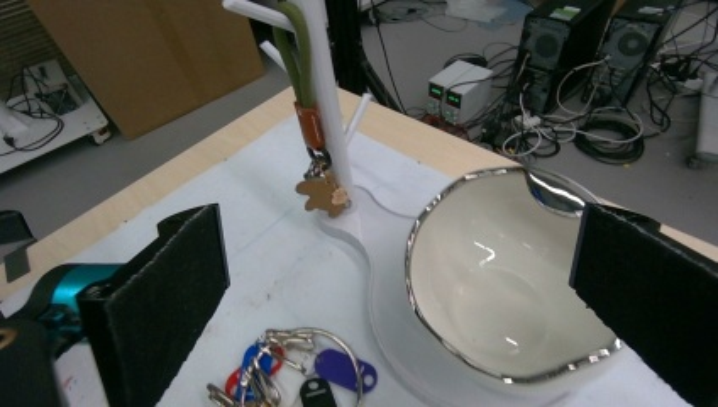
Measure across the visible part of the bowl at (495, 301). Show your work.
True size ≈ 12.4 cm
Opposite edges: (488, 169), (525, 383)
Size in the image = sqrt((525 - 488)^2 + (383 - 169)^2) = 217 px
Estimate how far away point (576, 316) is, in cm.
22.8
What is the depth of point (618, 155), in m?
1.261
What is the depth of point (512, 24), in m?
2.034
